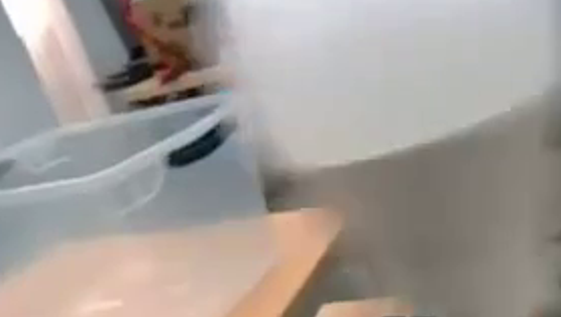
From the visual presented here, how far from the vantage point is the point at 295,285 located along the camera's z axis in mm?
899

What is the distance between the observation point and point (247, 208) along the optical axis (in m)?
0.903

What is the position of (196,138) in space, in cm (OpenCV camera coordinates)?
(-9.7, -2.2, 79.8)

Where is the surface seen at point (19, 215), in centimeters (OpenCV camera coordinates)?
(-29.4, 6.6, 77.4)

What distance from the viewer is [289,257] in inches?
38.94

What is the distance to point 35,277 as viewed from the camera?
2.750 feet

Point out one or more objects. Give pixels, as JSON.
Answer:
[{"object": "blurred white globe", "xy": [410, 71]}]

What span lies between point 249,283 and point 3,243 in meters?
0.314

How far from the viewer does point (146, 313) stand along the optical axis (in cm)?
79.9

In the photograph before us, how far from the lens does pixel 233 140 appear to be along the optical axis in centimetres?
86.2

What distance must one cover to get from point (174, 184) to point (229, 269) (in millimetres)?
164

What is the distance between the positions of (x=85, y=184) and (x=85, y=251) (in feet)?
0.352

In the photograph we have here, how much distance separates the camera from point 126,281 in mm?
777

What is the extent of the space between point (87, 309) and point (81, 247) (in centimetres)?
11.5

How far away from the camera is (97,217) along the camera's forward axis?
722 mm
